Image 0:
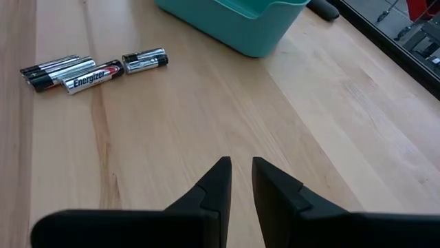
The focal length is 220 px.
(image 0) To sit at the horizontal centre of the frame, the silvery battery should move right.
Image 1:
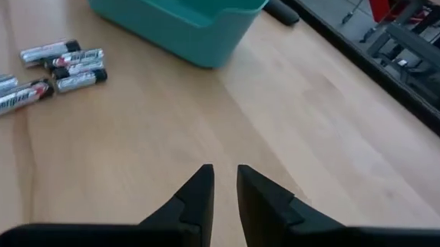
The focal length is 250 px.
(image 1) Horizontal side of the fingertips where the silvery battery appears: left
